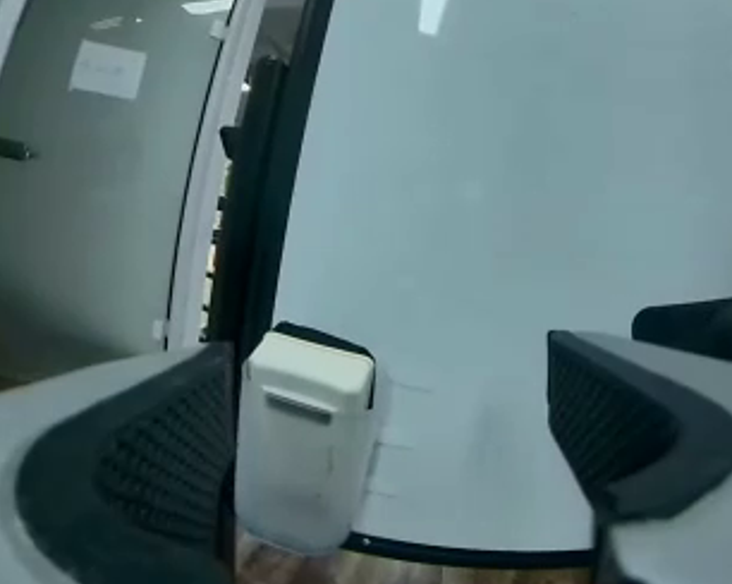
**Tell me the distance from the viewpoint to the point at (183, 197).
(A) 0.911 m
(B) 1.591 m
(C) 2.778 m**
B

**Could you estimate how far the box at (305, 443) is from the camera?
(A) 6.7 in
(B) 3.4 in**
A

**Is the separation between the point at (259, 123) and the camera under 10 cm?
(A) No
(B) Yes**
A

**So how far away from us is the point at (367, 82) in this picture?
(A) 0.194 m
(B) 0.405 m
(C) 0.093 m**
A

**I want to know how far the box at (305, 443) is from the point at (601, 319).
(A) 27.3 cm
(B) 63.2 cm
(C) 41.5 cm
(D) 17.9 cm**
D

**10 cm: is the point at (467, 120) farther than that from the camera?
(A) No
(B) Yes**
B

